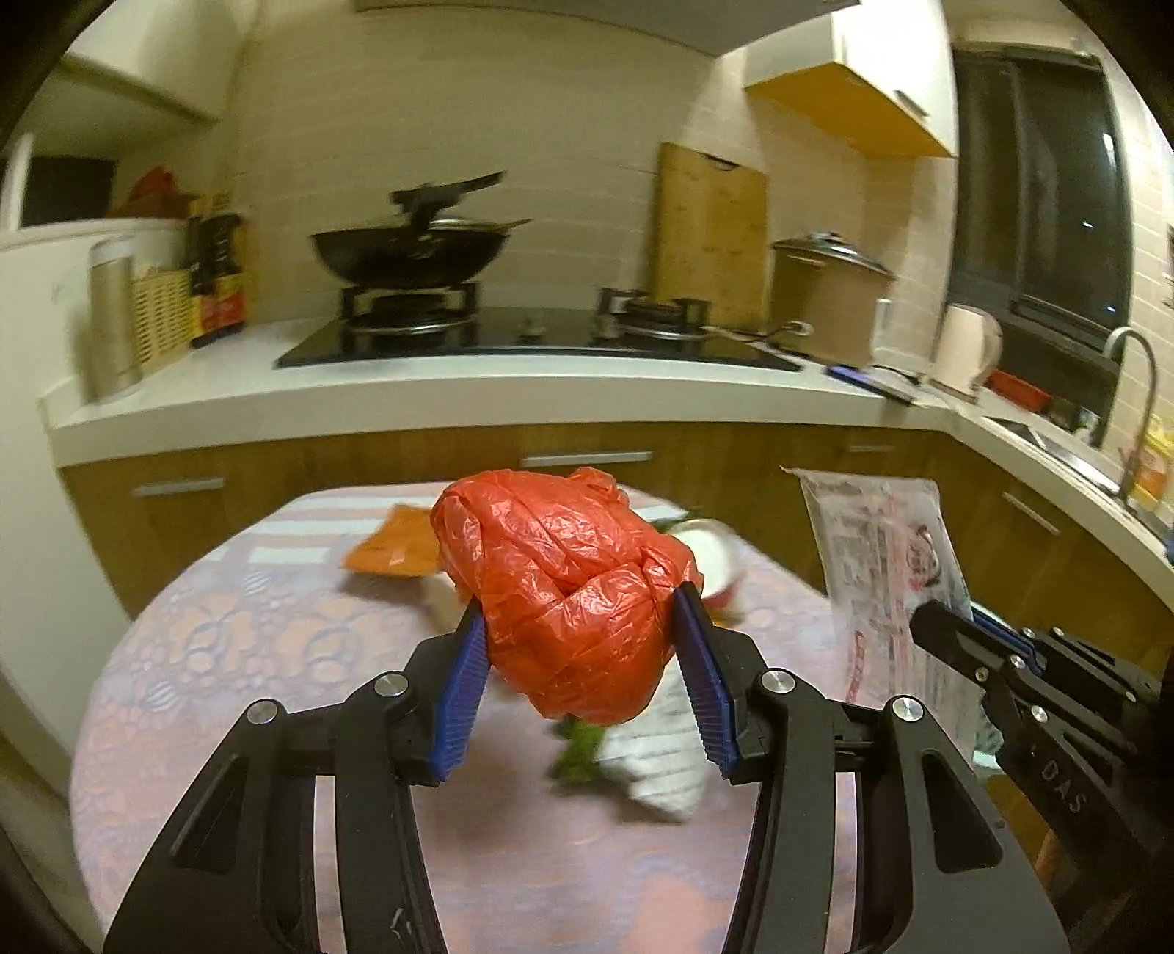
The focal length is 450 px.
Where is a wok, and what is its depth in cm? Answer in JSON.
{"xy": [412, 253], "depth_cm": 48.3}
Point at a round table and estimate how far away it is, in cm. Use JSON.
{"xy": [243, 646], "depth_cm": 22.0}
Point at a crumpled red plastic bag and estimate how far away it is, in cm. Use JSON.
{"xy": [566, 588], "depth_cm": 11.2}
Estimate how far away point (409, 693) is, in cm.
7.3
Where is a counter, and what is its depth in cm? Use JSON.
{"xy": [441, 396], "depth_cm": 40.5}
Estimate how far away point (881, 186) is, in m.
0.945
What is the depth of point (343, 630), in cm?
25.5
